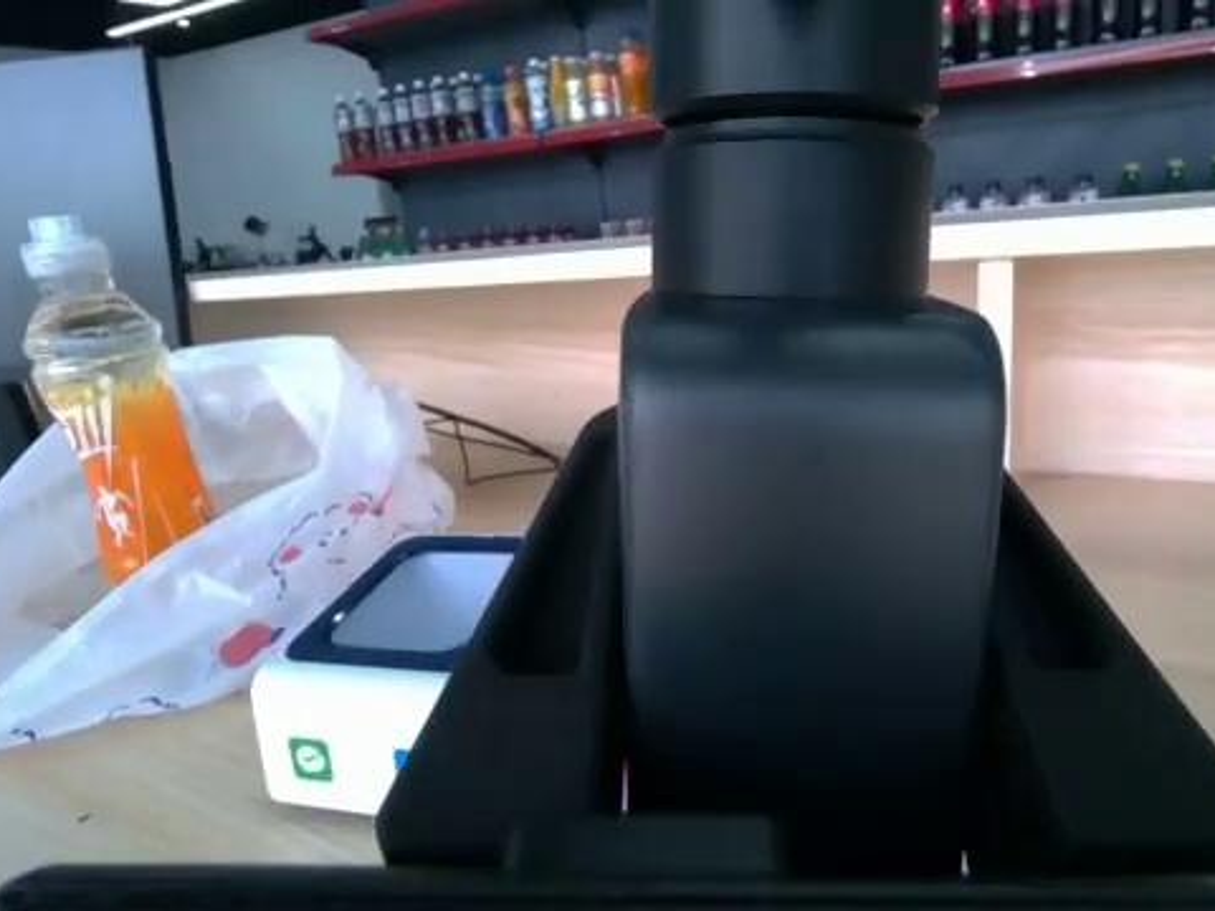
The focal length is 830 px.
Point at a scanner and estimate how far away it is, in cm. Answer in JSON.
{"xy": [388, 684], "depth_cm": 28.6}
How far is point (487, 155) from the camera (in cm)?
217.9
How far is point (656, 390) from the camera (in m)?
0.073
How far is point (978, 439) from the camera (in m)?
0.073
